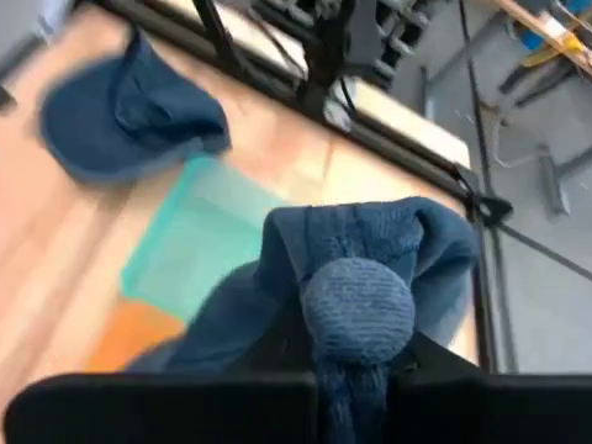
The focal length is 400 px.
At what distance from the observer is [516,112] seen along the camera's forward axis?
3.338 meters

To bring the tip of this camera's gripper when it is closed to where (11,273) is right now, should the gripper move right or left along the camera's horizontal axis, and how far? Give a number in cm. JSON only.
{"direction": "left", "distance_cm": 27.5}

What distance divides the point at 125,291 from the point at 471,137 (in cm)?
286.3

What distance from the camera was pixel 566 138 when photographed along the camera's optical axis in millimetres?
3543

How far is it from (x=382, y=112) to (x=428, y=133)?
0.371 feet

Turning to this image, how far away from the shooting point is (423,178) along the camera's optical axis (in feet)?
2.426

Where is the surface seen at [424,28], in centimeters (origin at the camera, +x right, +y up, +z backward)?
(68.8, 103.3, -215.3)

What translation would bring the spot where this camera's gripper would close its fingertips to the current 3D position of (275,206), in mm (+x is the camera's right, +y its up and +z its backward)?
(-36, 41, -442)

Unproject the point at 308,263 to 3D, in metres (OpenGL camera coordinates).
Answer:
(0.003, -0.009, -0.090)

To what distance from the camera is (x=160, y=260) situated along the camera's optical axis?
1.438 ft

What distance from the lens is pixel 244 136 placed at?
591mm

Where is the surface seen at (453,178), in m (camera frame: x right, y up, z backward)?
(0.300, 0.084, -0.771)

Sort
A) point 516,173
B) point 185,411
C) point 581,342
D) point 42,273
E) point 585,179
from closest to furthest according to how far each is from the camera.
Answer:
point 185,411 → point 42,273 → point 581,342 → point 516,173 → point 585,179

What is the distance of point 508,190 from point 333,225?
2960 mm

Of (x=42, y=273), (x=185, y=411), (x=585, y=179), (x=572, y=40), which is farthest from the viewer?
(x=585, y=179)

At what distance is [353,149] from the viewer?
69.5 cm

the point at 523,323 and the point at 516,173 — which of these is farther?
the point at 516,173

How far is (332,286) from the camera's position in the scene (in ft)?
0.243

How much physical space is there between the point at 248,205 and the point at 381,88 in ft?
6.751

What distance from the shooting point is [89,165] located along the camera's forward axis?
44.2 centimetres

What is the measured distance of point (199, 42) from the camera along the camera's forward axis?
2.052ft

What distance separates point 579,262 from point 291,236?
3.185 metres

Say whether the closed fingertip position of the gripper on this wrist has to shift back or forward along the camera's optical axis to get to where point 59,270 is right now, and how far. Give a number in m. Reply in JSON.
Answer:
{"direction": "forward", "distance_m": 0.275}

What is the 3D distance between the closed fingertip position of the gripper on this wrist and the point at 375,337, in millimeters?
42

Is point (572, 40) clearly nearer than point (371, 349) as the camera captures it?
No

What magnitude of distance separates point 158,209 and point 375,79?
6.969 ft

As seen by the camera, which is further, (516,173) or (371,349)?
(516,173)
